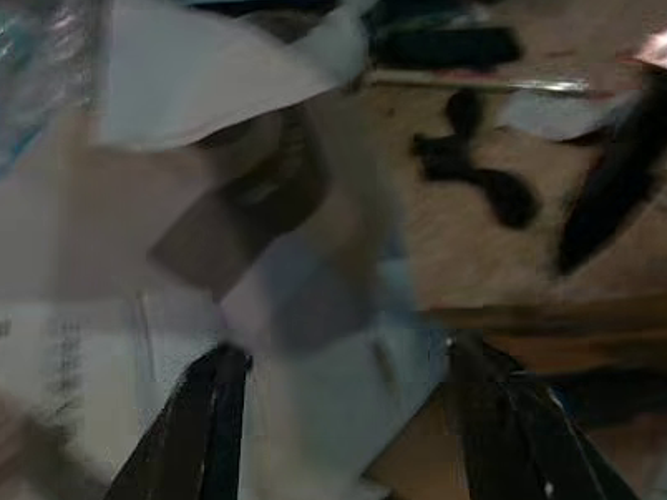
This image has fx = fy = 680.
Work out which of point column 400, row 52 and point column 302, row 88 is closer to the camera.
point column 302, row 88

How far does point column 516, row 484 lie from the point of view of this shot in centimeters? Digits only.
8.6

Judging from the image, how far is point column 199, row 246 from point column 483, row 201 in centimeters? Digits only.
14.9

